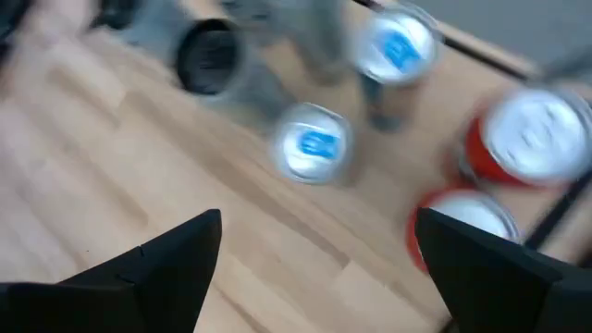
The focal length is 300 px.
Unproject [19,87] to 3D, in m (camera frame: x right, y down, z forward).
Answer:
(-0.521, -0.155, 0.564)

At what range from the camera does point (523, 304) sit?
0.06 meters

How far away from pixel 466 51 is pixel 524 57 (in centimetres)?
5.8

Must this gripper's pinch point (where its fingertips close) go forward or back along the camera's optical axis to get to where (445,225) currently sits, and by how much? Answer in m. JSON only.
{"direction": "back", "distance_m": 0.020}

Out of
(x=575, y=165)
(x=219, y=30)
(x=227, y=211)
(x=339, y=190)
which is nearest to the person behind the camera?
(x=575, y=165)

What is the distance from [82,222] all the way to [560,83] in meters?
0.67

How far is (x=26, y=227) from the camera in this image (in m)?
0.51

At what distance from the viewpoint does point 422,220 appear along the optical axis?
0.336ft

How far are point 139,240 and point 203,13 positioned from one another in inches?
14.29

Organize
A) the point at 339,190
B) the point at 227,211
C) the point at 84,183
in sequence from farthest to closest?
the point at 84,183, the point at 227,211, the point at 339,190

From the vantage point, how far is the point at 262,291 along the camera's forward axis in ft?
1.25

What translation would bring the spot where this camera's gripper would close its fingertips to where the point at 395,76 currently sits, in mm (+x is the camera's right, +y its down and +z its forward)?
(53, -76, 78)

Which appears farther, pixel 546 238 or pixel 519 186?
pixel 546 238

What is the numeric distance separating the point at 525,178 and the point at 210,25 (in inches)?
8.78

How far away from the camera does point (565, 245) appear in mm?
296

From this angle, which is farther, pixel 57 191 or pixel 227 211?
pixel 57 191

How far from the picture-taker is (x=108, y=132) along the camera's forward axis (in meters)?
0.49

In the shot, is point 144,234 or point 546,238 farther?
point 144,234

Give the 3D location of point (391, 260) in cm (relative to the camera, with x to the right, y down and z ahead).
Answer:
(11.4, 10.6, 34.5)

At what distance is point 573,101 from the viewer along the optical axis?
0.556 feet

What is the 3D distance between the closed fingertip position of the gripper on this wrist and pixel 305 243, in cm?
27.7

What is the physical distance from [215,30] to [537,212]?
1.048 feet

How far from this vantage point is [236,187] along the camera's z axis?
41.2 cm

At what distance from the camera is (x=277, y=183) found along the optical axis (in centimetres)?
39.6

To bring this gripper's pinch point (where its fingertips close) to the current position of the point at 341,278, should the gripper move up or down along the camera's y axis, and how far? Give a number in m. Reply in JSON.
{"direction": "down", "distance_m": 0.114}

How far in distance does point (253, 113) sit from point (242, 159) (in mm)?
188

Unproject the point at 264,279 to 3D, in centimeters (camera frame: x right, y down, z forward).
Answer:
(-3.8, 14.3, 38.3)
